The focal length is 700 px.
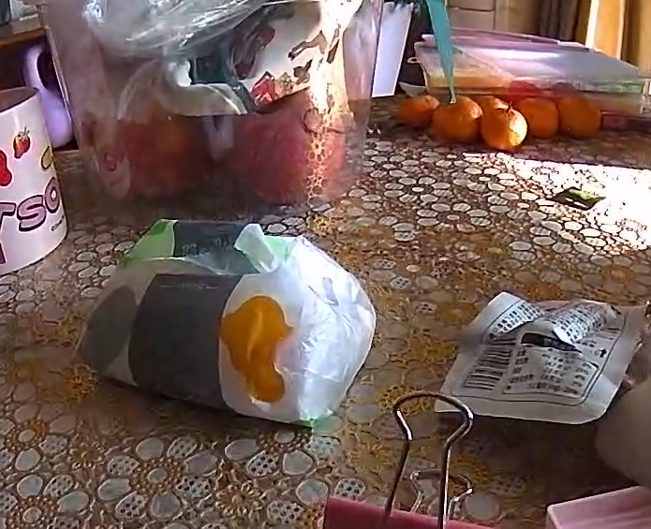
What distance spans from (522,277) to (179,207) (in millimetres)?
207

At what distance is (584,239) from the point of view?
15.03 inches

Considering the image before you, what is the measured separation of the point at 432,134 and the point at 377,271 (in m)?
0.221

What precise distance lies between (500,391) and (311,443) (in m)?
0.070

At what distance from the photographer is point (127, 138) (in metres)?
0.397

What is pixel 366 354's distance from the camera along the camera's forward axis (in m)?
0.280

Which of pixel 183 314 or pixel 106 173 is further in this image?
pixel 106 173

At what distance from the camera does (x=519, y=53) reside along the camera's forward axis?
0.576m

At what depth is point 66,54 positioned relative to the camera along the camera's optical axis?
0.372 metres

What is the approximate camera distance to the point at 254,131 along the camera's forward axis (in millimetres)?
399

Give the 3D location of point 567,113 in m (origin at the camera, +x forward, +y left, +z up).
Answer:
(0.534, -0.189, 0.127)

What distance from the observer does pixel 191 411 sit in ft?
0.880

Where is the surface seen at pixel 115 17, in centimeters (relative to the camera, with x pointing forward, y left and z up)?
(35.6, 11.5, 13.8)

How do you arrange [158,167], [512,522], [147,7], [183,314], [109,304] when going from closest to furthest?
1. [512,522]
2. [183,314]
3. [109,304]
4. [147,7]
5. [158,167]

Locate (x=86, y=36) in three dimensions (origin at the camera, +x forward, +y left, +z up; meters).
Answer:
(0.360, 0.133, 0.130)

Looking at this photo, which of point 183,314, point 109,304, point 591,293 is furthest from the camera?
point 591,293

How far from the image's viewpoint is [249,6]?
38.8 cm

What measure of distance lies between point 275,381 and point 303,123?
0.669 feet

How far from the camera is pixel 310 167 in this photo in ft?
1.375

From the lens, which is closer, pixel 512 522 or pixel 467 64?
pixel 512 522

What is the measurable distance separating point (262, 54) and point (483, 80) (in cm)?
22.0

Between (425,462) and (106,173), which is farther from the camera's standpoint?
(106,173)

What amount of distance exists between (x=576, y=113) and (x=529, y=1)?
129.6cm
